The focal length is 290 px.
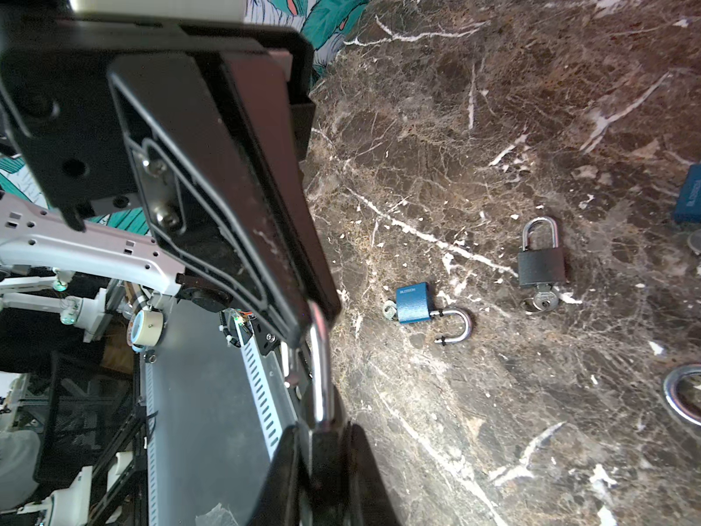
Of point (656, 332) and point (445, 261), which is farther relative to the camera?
point (445, 261)

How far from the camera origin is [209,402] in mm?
508

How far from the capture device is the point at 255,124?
0.082 meters

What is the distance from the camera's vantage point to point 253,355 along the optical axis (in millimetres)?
469

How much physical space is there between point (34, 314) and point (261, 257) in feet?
4.628

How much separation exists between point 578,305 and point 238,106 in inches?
10.98

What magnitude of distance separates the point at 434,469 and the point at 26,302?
52.94 inches

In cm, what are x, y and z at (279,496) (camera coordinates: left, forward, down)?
(1.5, 6.1, 4.7)

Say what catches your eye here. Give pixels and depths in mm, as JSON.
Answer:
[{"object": "silver shackle", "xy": [322, 365], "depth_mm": 74}]

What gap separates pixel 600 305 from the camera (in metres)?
0.243

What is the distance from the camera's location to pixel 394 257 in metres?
0.366

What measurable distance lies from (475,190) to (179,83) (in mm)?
311

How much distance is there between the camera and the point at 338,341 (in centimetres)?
37.8

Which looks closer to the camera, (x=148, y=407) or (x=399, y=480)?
(x=399, y=480)

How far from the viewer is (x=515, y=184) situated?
0.307m

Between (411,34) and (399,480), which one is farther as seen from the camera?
(411,34)

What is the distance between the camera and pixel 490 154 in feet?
1.086

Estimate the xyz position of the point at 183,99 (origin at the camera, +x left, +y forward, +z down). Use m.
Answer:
(0.043, 0.073, -0.039)
